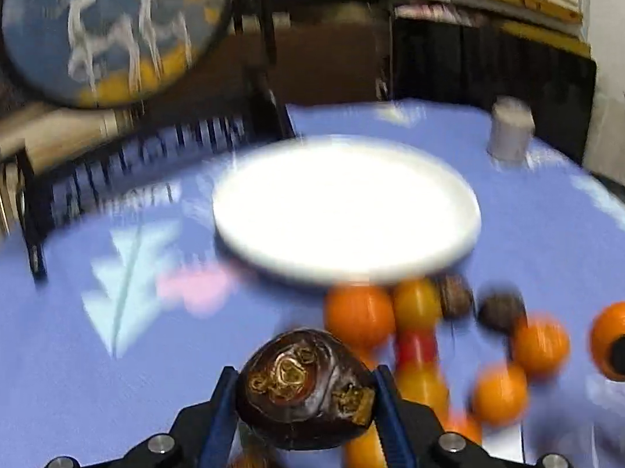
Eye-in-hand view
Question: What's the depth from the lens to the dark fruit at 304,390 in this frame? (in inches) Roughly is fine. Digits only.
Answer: 4

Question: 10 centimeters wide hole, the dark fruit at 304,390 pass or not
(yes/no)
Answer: Yes

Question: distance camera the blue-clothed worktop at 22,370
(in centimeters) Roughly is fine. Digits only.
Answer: 23

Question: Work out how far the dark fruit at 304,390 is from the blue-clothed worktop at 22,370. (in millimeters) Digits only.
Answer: 276

